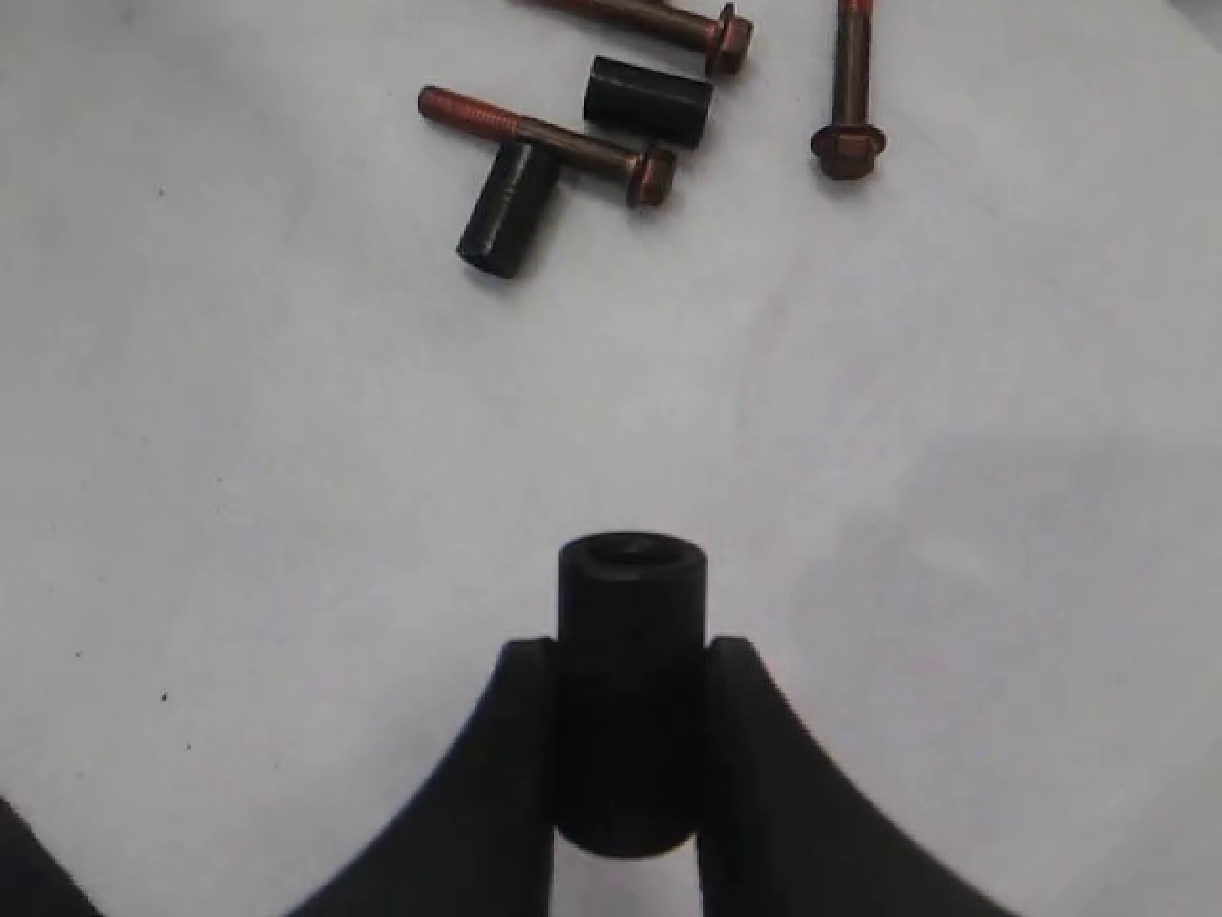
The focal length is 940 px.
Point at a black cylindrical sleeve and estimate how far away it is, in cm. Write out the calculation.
Pixel: (631, 595)
Edges: (625, 857), (634, 532)
Size in pixels = √((634 − 625)² + (857 − 532)²) = 325 px
Real size ≈ 3.7 cm
Depth = focal length × real size / size in pixels = 940 × 3.7 / 325 = 10.7 cm
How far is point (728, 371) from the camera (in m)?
0.262
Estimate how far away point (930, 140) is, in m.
0.271
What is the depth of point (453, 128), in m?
0.264
